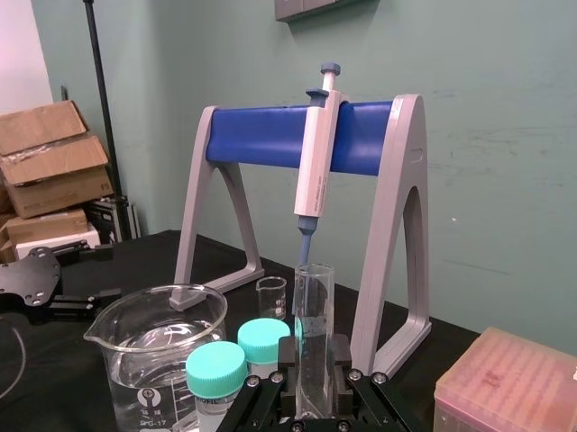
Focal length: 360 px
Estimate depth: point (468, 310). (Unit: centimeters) Around 71.5 centimeters
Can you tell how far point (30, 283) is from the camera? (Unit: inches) Around 13.0 inches
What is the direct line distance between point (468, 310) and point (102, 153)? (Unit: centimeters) Around 167.1 centimeters
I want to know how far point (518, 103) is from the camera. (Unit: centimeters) Around 57.7 centimeters
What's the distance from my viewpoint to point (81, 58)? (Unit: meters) Around 1.824 meters
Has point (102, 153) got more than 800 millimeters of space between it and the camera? Yes
